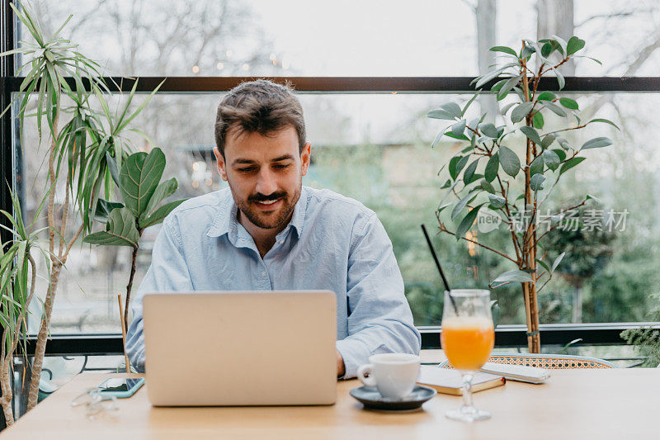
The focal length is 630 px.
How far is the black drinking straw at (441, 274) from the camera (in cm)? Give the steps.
Opposite edges: (421, 223), (457, 314)
True span across the line of sight ~ 19.6 cm
Span in pixels = sqrt((457 - 421)**2 + (314 - 223)**2) = 98 px
Depth = focal length * true span / span in pixels = 630 * 19.6 / 98 = 126.0 cm
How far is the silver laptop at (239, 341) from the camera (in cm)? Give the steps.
Opposite edges: (144, 351), (336, 349)
True span across the line of sight ~ 33.8 cm
Span in pixels = sqrt((336 - 144)**2 + (351 - 349)**2) = 192 px
Depth = focal length * true span / span in pixels = 630 * 33.8 / 192 = 110.9 cm
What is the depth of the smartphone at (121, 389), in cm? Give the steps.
Opposite edges: (98, 386), (144, 384)
True span across the line of sight ~ 9.5 cm
Span in pixels = sqrt((144 - 98)**2 + (386 - 384)**2) = 46 px
Depth = focal length * true span / span in pixels = 630 * 9.5 / 46 = 130.1 cm
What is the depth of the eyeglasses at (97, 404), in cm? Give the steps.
Opposite edges: (71, 406), (116, 397)
True span across the line of sight ~ 8.4 cm
Span in pixels = sqrt((116 - 71)**2 + (406 - 397)**2) = 46 px
Depth = focal length * true span / span in pixels = 630 * 8.4 / 46 = 115.0 cm
